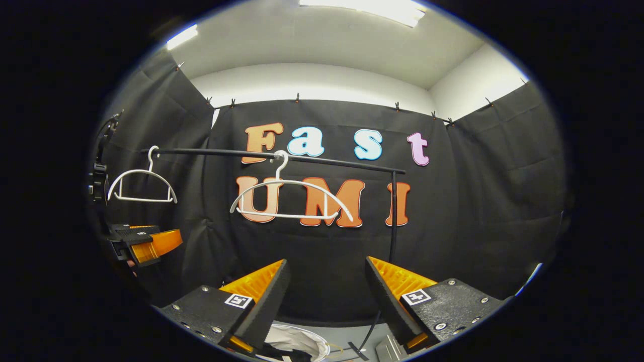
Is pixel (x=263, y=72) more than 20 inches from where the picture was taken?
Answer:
Yes.
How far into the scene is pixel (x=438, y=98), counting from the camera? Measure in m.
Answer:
1.448 meters.
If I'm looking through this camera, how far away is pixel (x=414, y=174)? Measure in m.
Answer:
0.985 meters.
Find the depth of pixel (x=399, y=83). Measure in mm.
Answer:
1547 millimeters.
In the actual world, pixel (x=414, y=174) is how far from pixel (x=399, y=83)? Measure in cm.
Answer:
158.1 centimeters.
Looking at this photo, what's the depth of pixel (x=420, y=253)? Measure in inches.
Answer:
36.0 inches.
